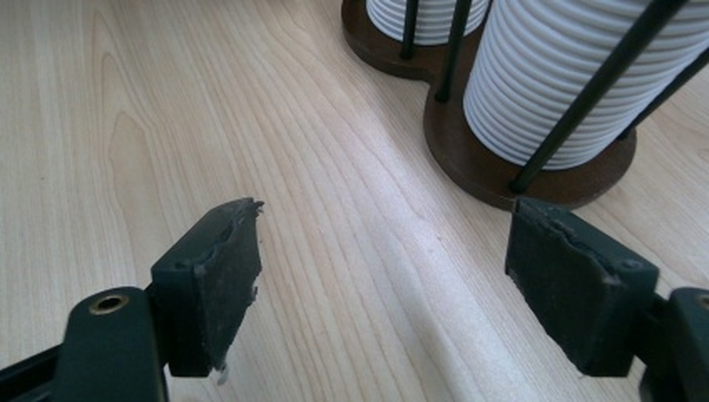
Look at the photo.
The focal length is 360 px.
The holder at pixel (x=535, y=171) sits fifteen centimetres from the camera.
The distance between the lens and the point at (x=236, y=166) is twenty centimetres.
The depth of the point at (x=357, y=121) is twenty-one centimetres.
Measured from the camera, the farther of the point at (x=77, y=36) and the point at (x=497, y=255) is the point at (x=77, y=36).
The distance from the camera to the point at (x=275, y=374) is fifteen centimetres.
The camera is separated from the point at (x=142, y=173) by twenty centimetres.
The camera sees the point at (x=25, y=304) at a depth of seventeen centimetres.
